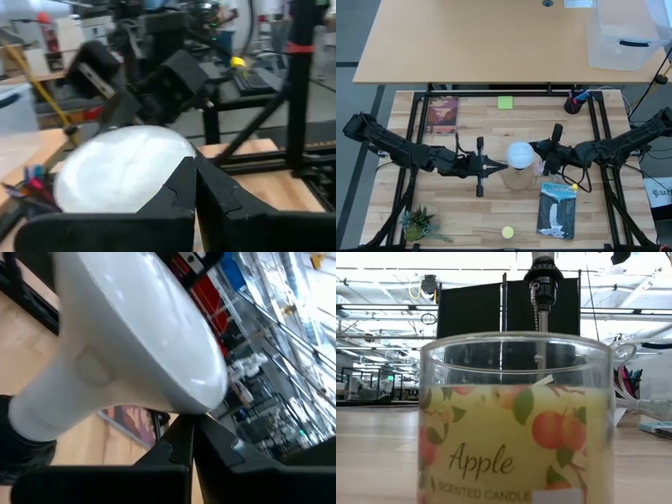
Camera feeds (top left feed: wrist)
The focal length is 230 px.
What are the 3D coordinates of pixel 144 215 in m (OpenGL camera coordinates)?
(-0.004, -0.014, -0.036)

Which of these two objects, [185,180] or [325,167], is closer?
[185,180]

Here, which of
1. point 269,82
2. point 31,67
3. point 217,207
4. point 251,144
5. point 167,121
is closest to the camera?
point 217,207

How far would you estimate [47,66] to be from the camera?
193.3 centimetres

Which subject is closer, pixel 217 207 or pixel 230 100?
pixel 217 207

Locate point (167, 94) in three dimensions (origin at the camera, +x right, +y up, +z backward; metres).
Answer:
(0.000, 0.037, -0.264)

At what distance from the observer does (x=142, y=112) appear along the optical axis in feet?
0.865

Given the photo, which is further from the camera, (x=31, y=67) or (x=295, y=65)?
(x=31, y=67)

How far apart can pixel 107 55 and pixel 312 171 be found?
552 millimetres

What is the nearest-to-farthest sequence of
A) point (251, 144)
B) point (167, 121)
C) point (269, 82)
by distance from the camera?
point (167, 121) → point (251, 144) → point (269, 82)

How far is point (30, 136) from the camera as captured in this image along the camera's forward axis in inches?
32.47

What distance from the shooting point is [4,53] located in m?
2.053

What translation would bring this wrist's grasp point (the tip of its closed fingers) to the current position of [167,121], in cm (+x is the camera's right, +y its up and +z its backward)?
(-1.5, 2.5, -15.3)

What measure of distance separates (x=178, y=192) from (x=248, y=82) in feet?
3.407

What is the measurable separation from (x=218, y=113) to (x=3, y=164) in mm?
786

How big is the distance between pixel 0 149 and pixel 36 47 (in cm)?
148.9

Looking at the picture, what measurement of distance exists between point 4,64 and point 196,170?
2529 mm

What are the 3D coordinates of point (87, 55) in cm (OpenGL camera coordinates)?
(-8.5, 7.5, -24.3)

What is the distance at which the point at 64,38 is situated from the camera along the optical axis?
1.871m

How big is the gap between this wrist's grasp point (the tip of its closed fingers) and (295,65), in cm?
46.7

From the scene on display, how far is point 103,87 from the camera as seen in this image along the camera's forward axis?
10.13 inches

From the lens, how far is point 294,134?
532mm

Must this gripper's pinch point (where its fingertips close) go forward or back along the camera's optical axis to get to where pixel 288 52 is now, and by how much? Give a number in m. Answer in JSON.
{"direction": "forward", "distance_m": 0.362}

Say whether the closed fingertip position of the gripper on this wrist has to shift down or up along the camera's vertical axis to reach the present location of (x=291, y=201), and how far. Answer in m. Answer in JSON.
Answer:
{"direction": "down", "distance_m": 0.145}

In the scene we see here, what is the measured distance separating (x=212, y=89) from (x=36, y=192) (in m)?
0.469

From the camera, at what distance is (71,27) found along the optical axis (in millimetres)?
1858

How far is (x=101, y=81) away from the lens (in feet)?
0.833
